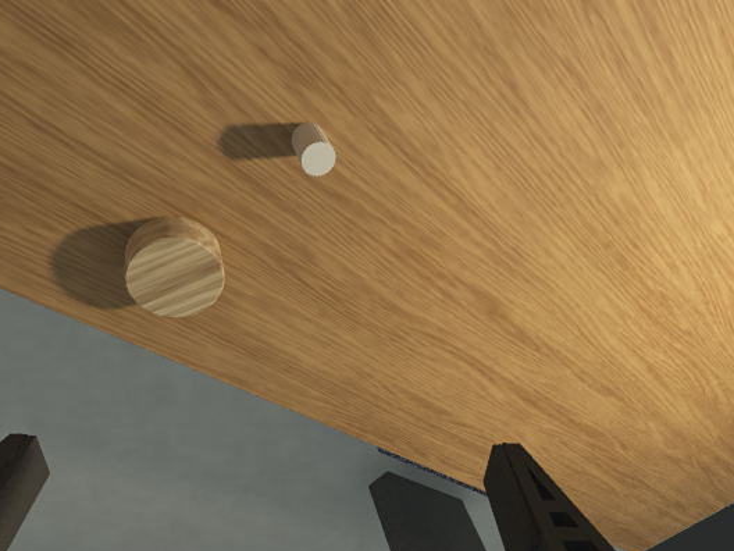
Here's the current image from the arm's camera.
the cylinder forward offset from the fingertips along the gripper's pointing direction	0.226 m
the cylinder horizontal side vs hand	left
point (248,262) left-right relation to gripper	left
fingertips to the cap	0.234 m
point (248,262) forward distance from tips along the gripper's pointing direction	0.267 m
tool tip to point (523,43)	0.320 m
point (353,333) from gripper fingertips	0.344 m
